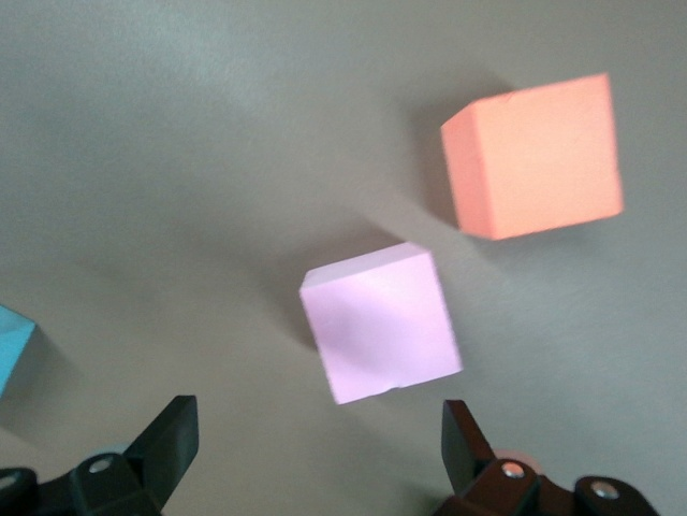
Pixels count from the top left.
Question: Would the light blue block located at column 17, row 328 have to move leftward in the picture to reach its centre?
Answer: No.

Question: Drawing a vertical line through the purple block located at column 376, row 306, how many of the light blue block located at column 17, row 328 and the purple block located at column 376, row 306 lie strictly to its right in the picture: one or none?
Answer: None.

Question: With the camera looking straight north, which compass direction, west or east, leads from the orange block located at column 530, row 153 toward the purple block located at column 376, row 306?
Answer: West.

